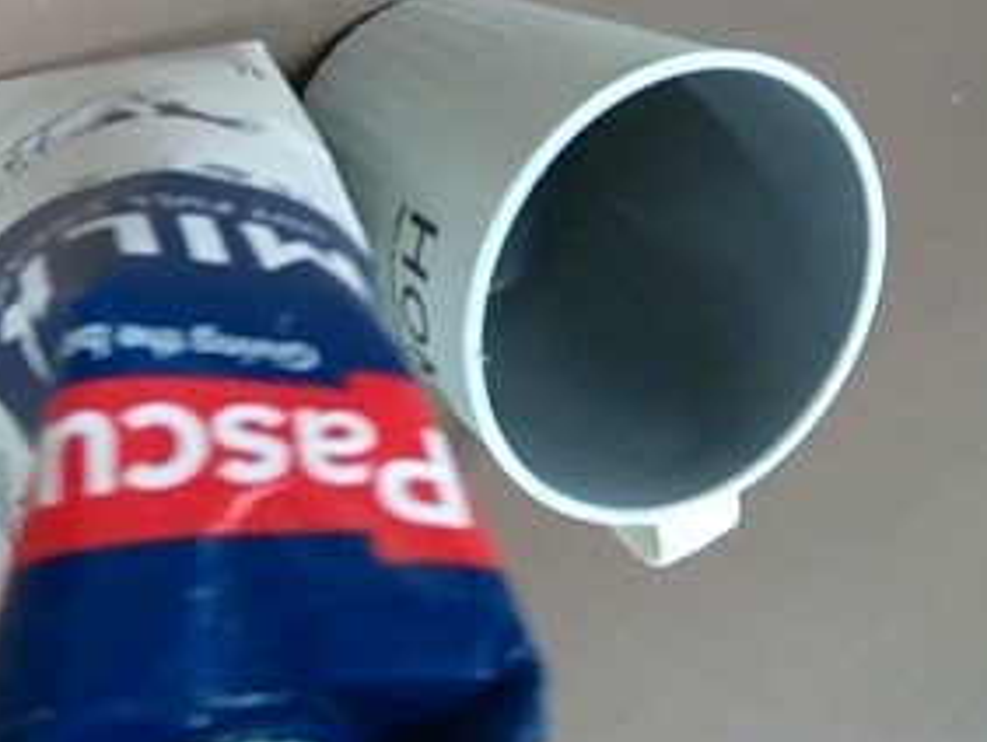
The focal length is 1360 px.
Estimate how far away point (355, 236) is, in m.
0.179
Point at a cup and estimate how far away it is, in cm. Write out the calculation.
Position in the image: (624, 222)
Edge pixels: (353, 31), (823, 407)
Size in the image = sqrt((823 - 353)**2 + (407 - 31)**2) = 602 px
Real size ~ 11.7 cm
Distance from the camera = focal length * real size / size in the image = 1360 * 11.7 / 602 = 26.4 cm
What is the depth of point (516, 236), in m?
0.308
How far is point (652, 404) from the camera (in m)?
0.261
